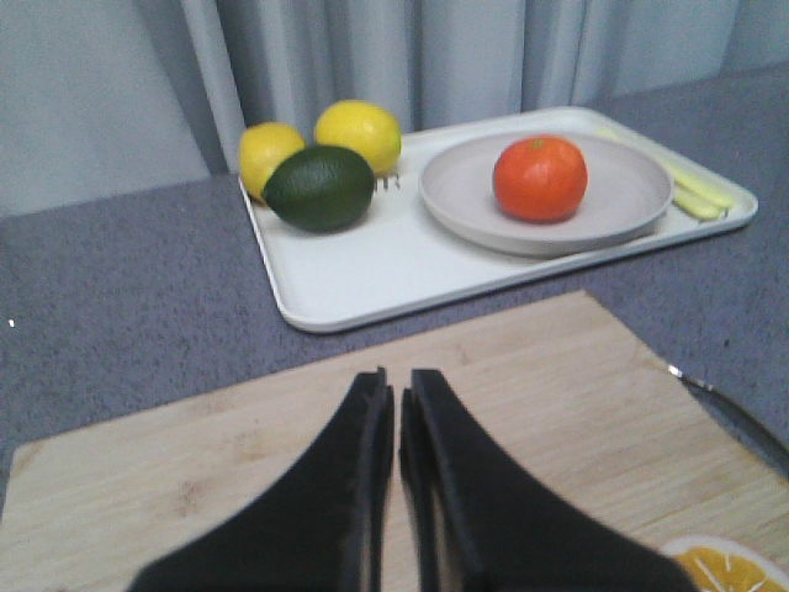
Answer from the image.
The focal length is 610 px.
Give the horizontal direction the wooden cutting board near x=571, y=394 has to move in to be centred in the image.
left
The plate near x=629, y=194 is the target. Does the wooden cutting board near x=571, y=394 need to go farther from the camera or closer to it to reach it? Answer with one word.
farther
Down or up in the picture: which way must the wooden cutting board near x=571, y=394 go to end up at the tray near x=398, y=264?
up
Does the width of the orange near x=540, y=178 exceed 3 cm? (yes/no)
yes
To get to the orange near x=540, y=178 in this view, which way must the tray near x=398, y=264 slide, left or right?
right
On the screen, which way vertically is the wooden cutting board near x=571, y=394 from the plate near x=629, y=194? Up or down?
down
